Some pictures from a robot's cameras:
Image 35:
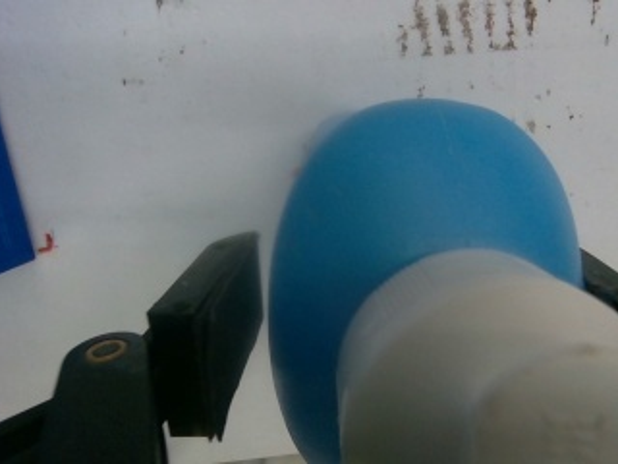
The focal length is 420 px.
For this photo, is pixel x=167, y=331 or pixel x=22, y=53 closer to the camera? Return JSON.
{"estimate": "pixel x=167, y=331"}
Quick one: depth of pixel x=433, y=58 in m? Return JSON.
{"estimate_m": 0.206}
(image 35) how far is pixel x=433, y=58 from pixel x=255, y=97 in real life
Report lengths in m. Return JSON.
{"estimate_m": 0.091}
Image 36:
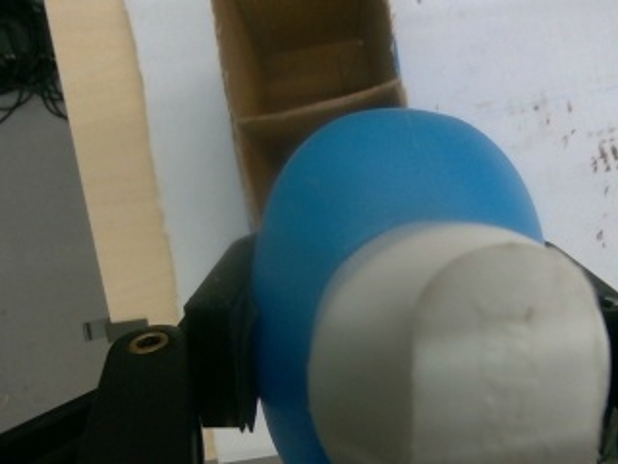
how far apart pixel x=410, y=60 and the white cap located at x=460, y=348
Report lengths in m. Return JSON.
{"estimate_m": 0.388}
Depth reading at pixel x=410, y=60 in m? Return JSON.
{"estimate_m": 0.389}
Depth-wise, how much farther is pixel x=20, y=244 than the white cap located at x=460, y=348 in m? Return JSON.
{"estimate_m": 1.118}
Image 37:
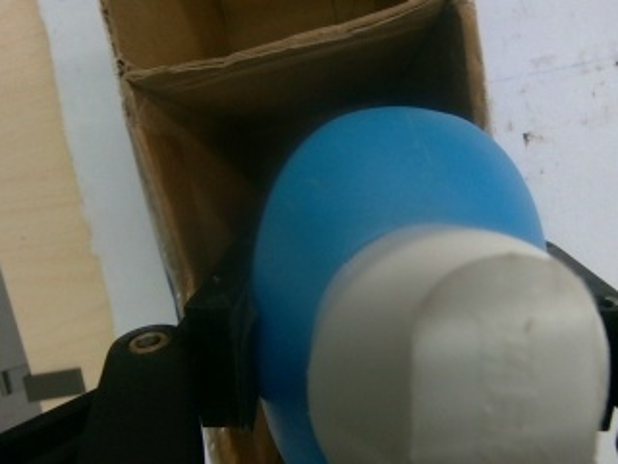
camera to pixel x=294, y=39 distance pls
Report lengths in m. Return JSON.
{"estimate_m": 0.116}
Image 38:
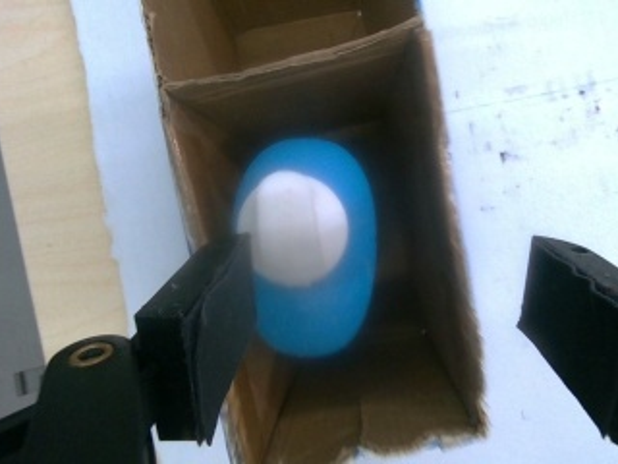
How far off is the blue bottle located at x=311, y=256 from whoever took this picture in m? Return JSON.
{"estimate_m": 0.120}
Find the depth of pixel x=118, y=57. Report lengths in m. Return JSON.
{"estimate_m": 0.337}
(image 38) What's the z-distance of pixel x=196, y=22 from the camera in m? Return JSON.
{"estimate_m": 0.217}
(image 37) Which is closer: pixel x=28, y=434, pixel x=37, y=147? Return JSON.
{"estimate": "pixel x=28, y=434"}
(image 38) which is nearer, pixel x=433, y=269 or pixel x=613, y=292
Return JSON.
{"estimate": "pixel x=613, y=292"}
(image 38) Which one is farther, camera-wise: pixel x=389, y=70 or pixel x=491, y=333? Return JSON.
{"estimate": "pixel x=491, y=333"}
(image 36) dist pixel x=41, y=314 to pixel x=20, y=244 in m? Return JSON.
{"estimate_m": 0.192}
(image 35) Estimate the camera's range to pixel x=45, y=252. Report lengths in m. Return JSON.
{"estimate_m": 0.230}
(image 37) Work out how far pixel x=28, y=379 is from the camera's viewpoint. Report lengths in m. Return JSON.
{"estimate_m": 0.338}
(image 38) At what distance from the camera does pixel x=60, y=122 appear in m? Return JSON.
{"estimate_m": 0.351}
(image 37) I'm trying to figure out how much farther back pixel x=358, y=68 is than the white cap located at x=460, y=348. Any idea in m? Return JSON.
{"estimate_m": 0.101}
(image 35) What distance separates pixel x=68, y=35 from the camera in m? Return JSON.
{"estimate_m": 0.207}
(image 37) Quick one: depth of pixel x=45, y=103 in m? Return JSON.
{"estimate_m": 0.310}
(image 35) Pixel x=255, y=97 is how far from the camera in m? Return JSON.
{"estimate_m": 0.212}
